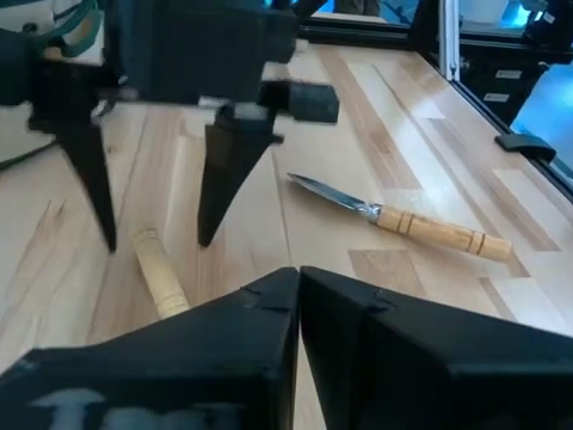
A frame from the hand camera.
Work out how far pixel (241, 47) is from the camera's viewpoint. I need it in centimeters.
Around 12.5 cm.
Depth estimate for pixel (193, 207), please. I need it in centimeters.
Around 29.4 cm.
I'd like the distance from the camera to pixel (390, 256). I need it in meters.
Around 0.285 m.
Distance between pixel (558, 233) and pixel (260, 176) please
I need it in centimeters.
Around 25.2 cm.
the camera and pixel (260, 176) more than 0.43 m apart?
Nope.
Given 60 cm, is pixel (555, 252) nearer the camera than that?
Yep.
